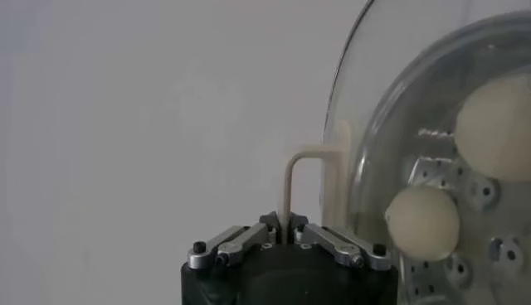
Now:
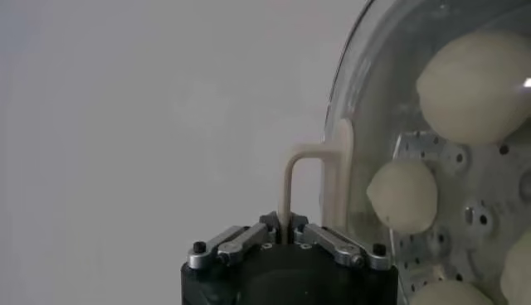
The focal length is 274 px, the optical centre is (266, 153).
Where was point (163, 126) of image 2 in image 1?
[172, 128]
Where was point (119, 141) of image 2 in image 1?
[124, 139]
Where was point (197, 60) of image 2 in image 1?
[215, 66]
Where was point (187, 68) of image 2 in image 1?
[204, 73]
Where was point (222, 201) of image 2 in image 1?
[224, 211]
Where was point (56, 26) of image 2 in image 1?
[71, 16]
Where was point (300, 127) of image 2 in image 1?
[311, 143]
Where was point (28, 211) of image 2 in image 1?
[15, 204]
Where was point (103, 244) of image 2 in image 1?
[92, 245]
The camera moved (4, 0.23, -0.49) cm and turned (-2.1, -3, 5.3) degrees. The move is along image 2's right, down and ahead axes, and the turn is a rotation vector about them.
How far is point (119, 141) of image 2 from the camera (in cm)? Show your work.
In image 1: (124, 139)
Lens distortion: small
Without the rotation = (124, 139) rotated by (2.1, 3, -5.3) degrees = (140, 142)
Shift in x = 140 − 119 = 21 px
Pixels from centre = 140 − 266 = -126 px
Depth = (focal length × move right − pixels from centre × move ahead) ÷ shift = (274 × 4 − (-126) × (-0.49)) ÷ 21 = (1096 − 61.74) ÷ 21 = 1034.26 ÷ 21 = 49.3 cm
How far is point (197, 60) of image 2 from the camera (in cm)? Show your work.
In image 1: (215, 66)
Lens distortion: small
Without the rotation = (215, 66) rotated by (2.1, 3, -5.3) degrees = (221, 60)
Shift in x = 221 − 197 = 24 px
Pixels from centre = 221 − 266 = -45 px
Depth = (focal length × move right − pixels from centre × move ahead) ÷ shift = (274 × 4 − (-45) × (-0.49)) ÷ 24 = (1096 − 22.05) ÷ 24 = 1073.95 ÷ 24 = 44.7 cm
